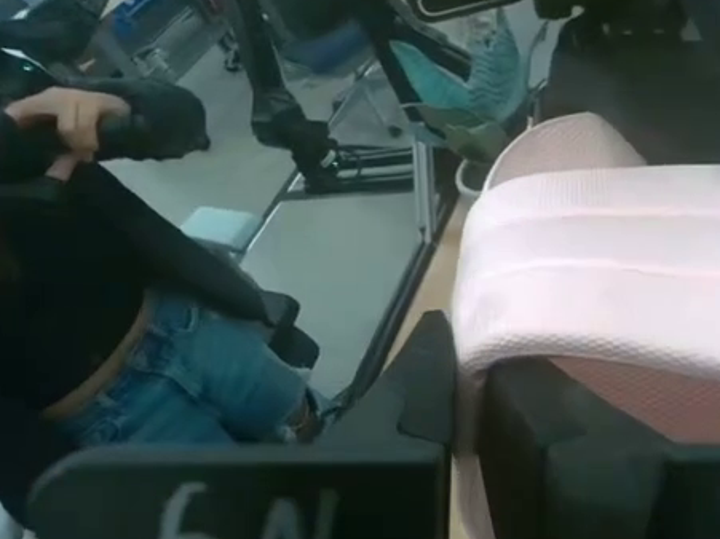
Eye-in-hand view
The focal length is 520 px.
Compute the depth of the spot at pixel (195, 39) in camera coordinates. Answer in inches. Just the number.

171.9

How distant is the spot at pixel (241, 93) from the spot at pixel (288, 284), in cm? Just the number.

258.1

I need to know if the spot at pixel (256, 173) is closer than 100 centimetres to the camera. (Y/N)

N.

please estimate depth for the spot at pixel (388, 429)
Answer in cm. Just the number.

6.2

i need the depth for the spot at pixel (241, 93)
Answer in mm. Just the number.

4304

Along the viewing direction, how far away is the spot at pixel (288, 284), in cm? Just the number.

231.0

